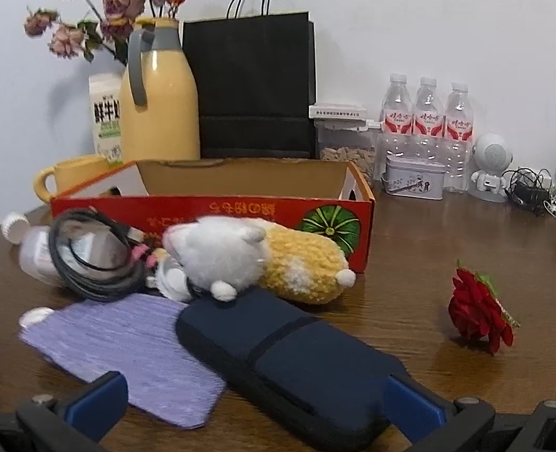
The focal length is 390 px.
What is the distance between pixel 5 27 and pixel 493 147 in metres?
1.293

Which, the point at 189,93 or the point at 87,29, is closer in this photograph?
the point at 189,93

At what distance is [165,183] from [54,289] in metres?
0.288

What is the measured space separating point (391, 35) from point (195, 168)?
0.488 meters

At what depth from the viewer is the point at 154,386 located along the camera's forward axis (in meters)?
0.195

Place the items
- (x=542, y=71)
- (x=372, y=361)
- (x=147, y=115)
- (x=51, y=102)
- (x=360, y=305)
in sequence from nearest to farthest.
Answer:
1. (x=372, y=361)
2. (x=360, y=305)
3. (x=147, y=115)
4. (x=542, y=71)
5. (x=51, y=102)

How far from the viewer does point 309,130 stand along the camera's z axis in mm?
690

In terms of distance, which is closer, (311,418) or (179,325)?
(311,418)

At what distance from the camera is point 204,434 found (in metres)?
0.177

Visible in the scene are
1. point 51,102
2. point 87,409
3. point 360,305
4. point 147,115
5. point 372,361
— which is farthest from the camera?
point 51,102

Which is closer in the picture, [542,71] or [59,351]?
[59,351]

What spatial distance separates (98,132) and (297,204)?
539mm

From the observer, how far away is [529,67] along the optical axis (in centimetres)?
66.0

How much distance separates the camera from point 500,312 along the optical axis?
9.03 inches

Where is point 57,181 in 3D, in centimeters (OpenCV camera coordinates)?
(-35.8, -8.3, 57.1)

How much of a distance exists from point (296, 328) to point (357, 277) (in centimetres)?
15.9

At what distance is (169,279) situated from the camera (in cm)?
29.4

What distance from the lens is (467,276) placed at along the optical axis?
25.2 centimetres

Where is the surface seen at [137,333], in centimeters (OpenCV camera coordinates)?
(-9.1, 6.8, 23.7)

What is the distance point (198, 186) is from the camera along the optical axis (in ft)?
1.898

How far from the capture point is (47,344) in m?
0.212

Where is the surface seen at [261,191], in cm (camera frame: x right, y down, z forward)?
(-2.3, -5.1, 57.3)

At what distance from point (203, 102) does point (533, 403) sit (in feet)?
2.322
